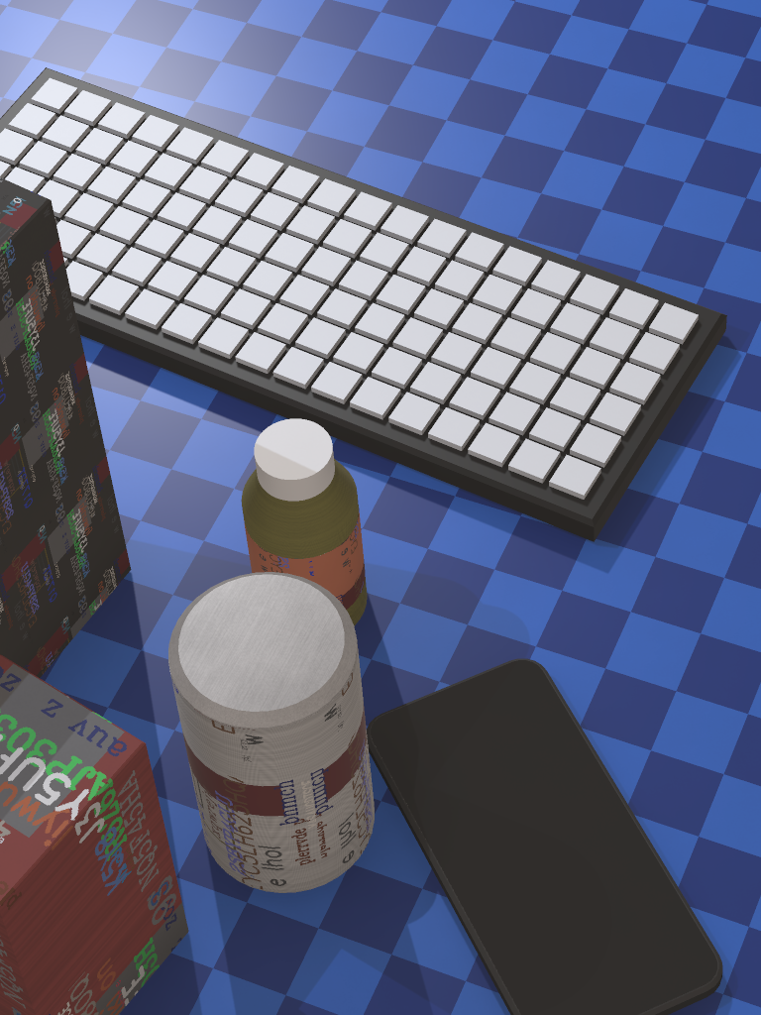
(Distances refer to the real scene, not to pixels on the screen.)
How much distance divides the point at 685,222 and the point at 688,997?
393 millimetres

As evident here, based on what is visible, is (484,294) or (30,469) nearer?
(30,469)

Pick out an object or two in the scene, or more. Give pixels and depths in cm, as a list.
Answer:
- bottle [305, 512]: 98.7 cm
- phone [541, 850]: 97.3 cm

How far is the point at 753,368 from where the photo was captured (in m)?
1.123

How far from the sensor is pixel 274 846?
945mm

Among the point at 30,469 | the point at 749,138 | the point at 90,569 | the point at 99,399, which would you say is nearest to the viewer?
the point at 30,469

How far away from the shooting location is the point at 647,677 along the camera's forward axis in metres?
1.028

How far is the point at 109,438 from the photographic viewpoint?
1118 mm

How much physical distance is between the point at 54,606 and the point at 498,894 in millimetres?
213

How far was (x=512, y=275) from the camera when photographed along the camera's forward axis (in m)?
1.141

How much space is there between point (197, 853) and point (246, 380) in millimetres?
226

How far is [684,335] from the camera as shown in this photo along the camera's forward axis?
3.655 ft

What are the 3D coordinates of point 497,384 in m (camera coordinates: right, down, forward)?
(0.050, -0.053, 1.104)

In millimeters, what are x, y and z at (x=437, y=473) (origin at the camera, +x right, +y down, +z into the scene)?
(24, -14, 1089)

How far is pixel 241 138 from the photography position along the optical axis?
1.227 meters

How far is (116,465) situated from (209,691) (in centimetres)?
24.1

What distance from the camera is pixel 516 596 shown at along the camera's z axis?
1.055 metres

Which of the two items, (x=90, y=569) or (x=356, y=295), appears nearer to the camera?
(x=90, y=569)
